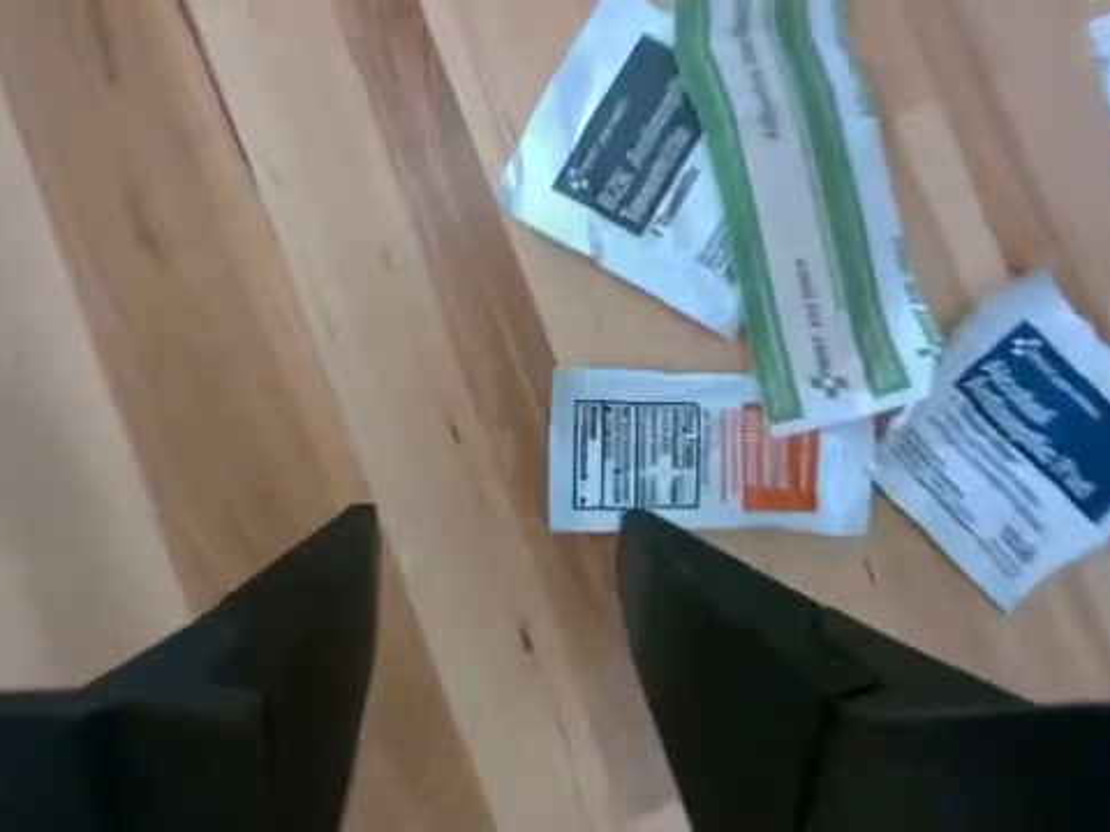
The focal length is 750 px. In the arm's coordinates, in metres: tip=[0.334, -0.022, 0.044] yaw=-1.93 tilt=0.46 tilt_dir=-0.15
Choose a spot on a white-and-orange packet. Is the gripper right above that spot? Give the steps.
White-and-orange packet: pixel (706, 451)
Going straight down, the gripper lands at: (519, 537)
Gap right in the image ~ 0.037 m
Gap up in the image ~ 0.017 m
Image right, in the arm's axes = (cos(yaw), sin(yaw)) = (cos(-1.93), sin(-1.93)) = (-0.352, -0.936)
Image up, in the arm's axes = (-sin(yaw), cos(yaw)) = (0.936, -0.352)
Move = gap right * image right + gap up * image up = 0.037 * (-0.352, -0.936) + 0.017 * (0.936, -0.352) = (0.003, -0.041) m
Goal = tip + move = (0.334, -0.022) + (0.003, -0.041) = (0.337, -0.063) m
Distance to move = sqrt(0.003**2 + (-0.041)**2) = 0.041 m
Lined up (within 0.02 m)? 0.041 >= 0.02, so no
